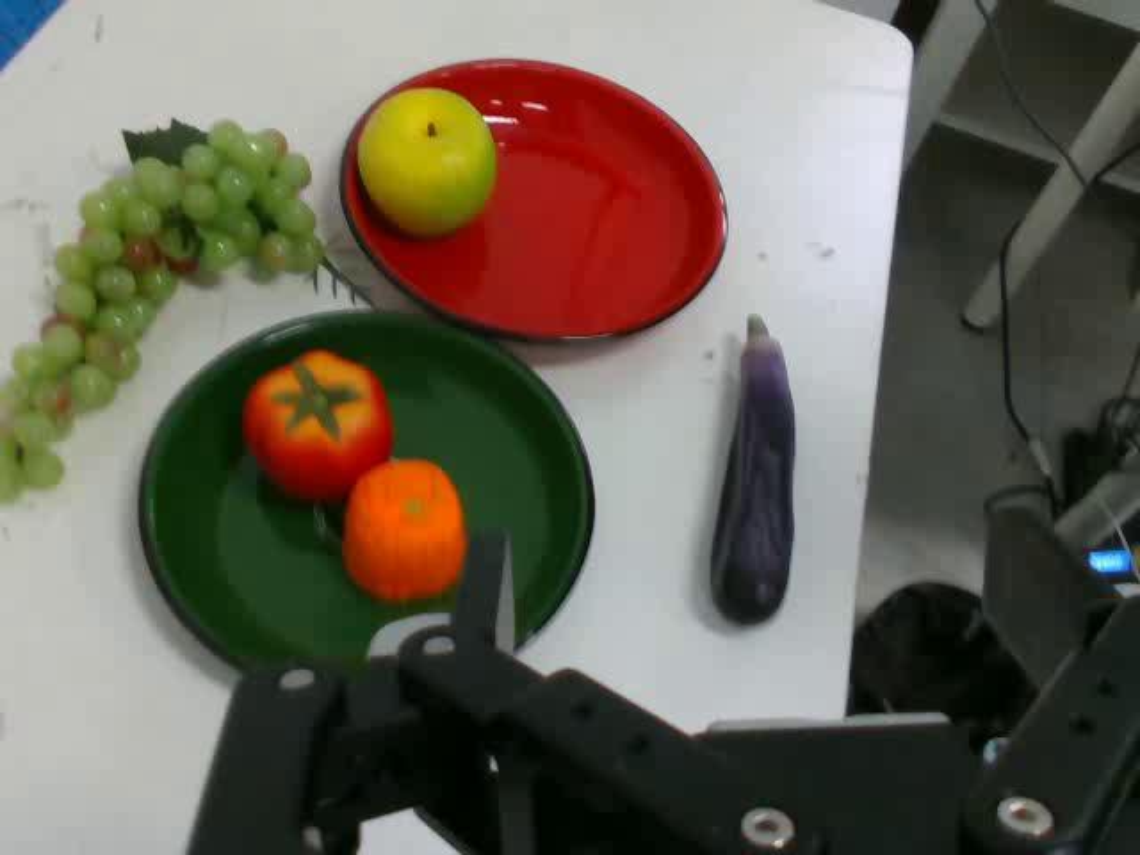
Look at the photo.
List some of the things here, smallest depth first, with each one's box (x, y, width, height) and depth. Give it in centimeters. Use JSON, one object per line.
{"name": "orange pumpkin", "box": [344, 460, 123, 142], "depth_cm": 50.8}
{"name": "red tomato", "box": [242, 351, 150, 151], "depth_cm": 51.9}
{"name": "green plate", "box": [139, 312, 454, 356], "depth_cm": 53.2}
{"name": "purple eggplant", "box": [711, 315, 85, 308], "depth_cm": 54.9}
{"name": "green grape bunch", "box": [0, 119, 326, 385], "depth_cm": 58.3}
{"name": "yellow-green apple", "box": [358, 87, 139, 150], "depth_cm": 62.1}
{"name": "red plate", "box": [342, 61, 385, 279], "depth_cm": 70.7}

